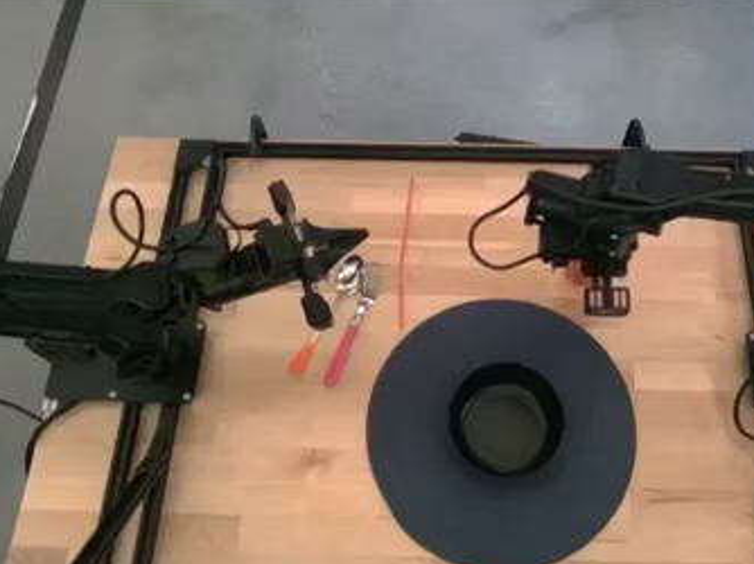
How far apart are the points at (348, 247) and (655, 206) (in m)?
0.368
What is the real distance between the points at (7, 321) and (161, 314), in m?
0.161
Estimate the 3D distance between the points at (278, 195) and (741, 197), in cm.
51.8
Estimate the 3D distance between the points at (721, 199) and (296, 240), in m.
0.487
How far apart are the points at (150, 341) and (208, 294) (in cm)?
13.5
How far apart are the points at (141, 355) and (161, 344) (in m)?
0.028
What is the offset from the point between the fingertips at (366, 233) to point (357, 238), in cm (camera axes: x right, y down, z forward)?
-1.0, 0.6, -0.9
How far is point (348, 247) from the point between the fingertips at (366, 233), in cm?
3.0
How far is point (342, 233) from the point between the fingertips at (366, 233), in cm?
3.1
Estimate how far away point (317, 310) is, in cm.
84.2
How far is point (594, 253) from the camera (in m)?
0.887
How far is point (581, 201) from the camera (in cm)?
78.5
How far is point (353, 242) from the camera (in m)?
0.880
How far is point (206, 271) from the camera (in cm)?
78.6
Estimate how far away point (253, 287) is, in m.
0.858
